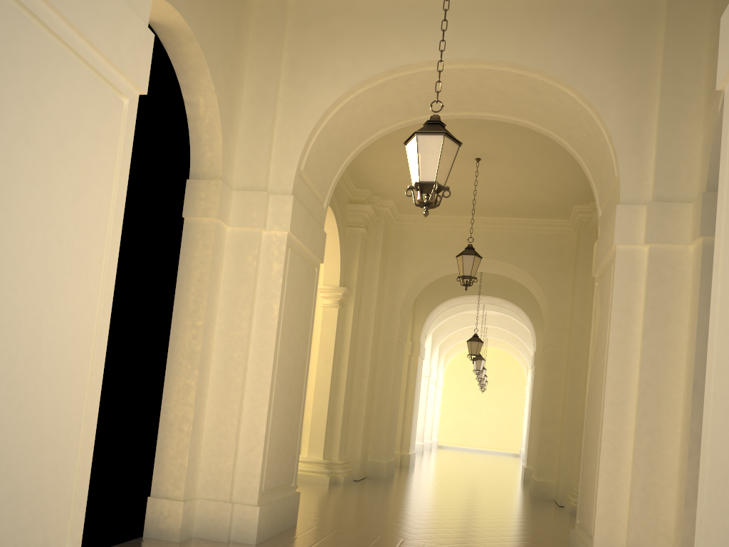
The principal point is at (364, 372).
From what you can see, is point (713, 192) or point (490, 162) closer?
point (713, 192)

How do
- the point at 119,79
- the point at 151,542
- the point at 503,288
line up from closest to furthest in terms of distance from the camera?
1. the point at 119,79
2. the point at 151,542
3. the point at 503,288

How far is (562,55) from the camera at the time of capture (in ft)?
22.1

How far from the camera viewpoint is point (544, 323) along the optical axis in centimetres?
1607

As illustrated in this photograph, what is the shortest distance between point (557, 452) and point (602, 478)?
335 inches

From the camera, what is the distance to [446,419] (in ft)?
136

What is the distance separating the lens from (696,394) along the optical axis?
19.1 ft

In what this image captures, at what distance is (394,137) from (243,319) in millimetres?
5866

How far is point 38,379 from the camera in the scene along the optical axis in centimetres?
350

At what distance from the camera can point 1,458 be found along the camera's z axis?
329 cm

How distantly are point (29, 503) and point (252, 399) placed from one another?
3699 mm

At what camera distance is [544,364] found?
50.0 ft

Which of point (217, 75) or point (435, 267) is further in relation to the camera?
point (435, 267)

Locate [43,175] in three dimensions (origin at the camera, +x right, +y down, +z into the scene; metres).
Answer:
(-1.76, -1.08, 3.40)

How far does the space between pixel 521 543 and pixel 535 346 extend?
1165 centimetres

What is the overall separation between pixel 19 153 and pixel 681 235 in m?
5.79

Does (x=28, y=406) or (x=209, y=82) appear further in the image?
(x=209, y=82)

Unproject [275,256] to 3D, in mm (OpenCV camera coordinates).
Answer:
(-1036, -1347, 7229)

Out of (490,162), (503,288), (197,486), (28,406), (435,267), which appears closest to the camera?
(28,406)

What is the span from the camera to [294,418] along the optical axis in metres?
8.06

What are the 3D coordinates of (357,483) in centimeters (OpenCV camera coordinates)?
(-17, 246, 1383)

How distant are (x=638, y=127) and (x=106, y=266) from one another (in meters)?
5.51

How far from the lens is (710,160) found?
5.94 meters
